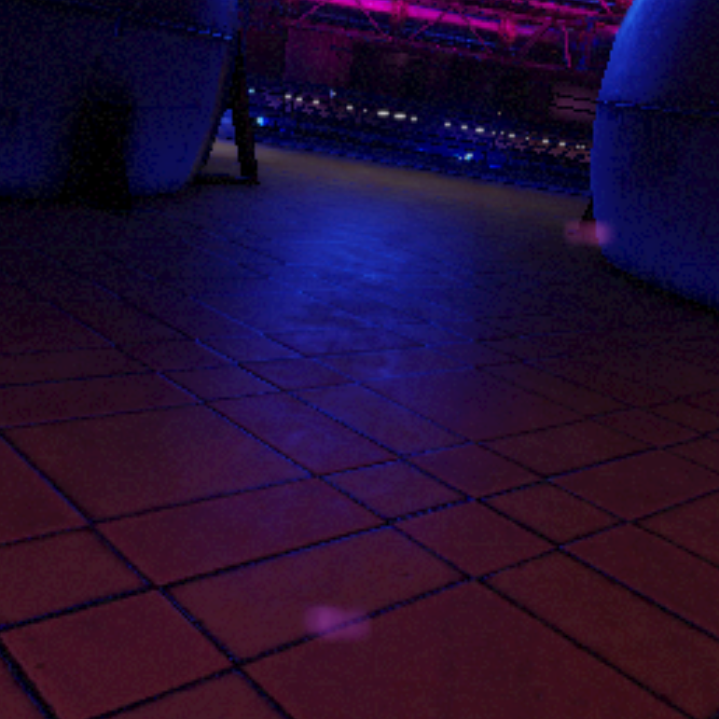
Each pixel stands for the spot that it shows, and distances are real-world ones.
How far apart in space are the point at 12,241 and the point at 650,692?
585 centimetres

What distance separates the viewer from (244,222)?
9206 millimetres

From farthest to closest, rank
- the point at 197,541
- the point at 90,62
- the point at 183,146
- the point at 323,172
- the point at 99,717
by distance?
1. the point at 323,172
2. the point at 183,146
3. the point at 90,62
4. the point at 197,541
5. the point at 99,717

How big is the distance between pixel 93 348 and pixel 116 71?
4766mm

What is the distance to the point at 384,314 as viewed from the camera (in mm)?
6264

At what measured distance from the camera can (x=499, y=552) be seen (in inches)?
122

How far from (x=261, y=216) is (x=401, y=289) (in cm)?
304

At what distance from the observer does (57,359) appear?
4.54 m

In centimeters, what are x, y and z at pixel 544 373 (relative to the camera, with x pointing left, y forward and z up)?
(-115, 535, -9)

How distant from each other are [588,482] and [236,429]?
5.05 feet

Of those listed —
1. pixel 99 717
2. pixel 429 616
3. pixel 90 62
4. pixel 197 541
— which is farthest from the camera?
pixel 90 62

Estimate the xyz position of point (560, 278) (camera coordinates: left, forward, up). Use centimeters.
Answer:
(-202, 865, 79)

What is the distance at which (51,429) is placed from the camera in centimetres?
372

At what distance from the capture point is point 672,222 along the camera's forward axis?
8.37 meters

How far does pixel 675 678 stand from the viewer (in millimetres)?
2455

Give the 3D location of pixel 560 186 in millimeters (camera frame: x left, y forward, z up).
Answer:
(-5175, 22187, 4319)

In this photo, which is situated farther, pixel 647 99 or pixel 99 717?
pixel 647 99

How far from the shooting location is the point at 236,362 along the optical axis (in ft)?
15.8

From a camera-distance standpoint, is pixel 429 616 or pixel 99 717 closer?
pixel 99 717

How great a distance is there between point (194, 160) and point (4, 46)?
9.19 ft

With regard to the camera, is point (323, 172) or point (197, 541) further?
point (323, 172)

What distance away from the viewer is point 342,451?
3.82 meters

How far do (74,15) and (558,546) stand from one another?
6.94m
